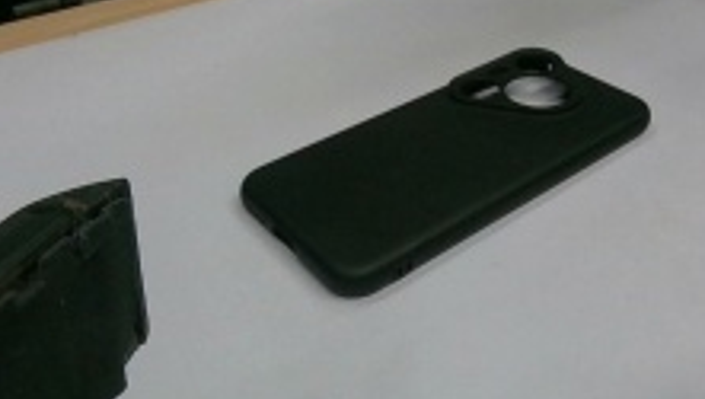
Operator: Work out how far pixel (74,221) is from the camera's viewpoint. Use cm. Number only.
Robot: 8.1
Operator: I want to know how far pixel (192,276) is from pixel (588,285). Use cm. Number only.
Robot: 13.1
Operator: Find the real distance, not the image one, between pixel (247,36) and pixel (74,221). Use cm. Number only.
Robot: 31.7
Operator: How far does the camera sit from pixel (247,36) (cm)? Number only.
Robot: 38.4
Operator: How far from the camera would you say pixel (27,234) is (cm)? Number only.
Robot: 7.8
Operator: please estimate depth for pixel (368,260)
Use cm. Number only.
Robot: 22.3
